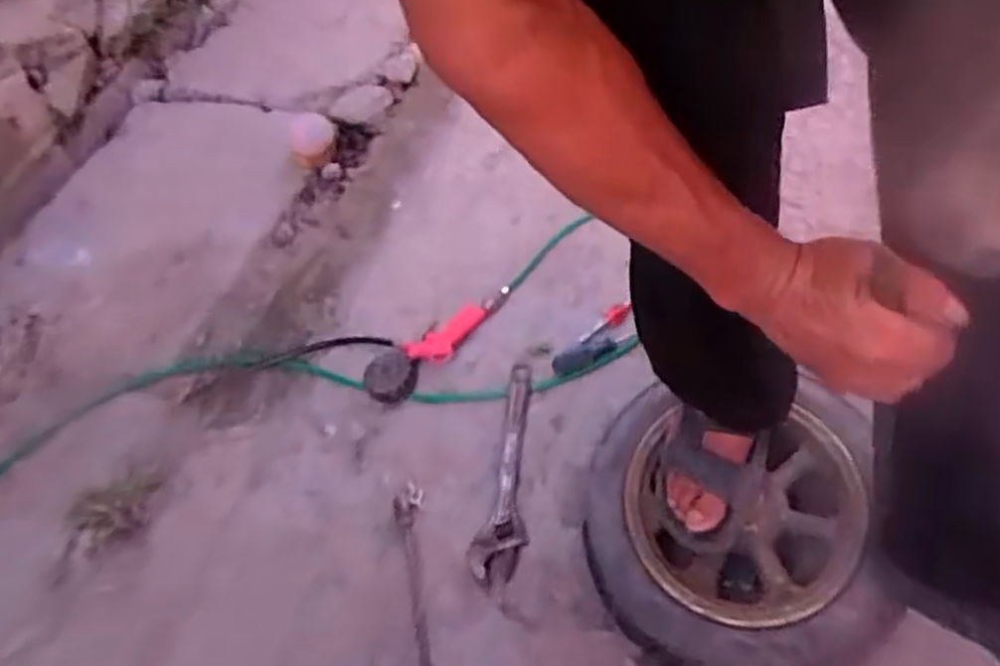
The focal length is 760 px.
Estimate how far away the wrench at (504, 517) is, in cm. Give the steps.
Opposite edges: (531, 368), (480, 585)
Actual size parallel to the image plane ≈ 30.1 cm
Apparent size = √((531 - 480)² + (585 - 368)²) = 223 px
Depth = focal length × actual size / apparent size = 760 × 30.1 / 223 = 102.6 cm
